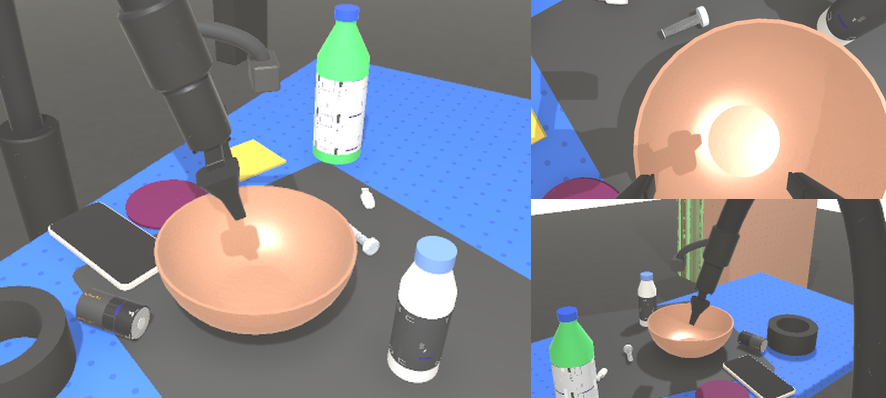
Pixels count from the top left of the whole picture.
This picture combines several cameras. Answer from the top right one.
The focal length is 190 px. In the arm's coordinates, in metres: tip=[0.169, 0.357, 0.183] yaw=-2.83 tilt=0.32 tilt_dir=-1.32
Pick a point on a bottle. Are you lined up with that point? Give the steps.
Bottle: at (870, 2)
Where the gripper would land: (710, 154)
Gap right in the picture ≈ 0.126 m
Gap up in the picture ≈ 0.127 m
Picture right, in the arm's axes = (cos(yaw), sin(yaw)) = (cos(-2.83), sin(-2.83)) = (-0.952, -0.307)
Picture up, in the arm's axes = (-sin(yaw), cos(yaw)) = (0.307, -0.952)
Move = gap right × picture right + gap up × picture up = 0.126 × (-0.952, -0.307) + 0.127 × (0.307, -0.952) = (-0.081, -0.160) m
Target = tip + move = (0.169, 0.357) + (-0.081, -0.160) = (0.088, 0.197) m
Distance to move = √((-0.081)² + (-0.160)²) = 0.179 m
Lined up (within 0.02 m)? 0.179 ≥ 0.02, so no
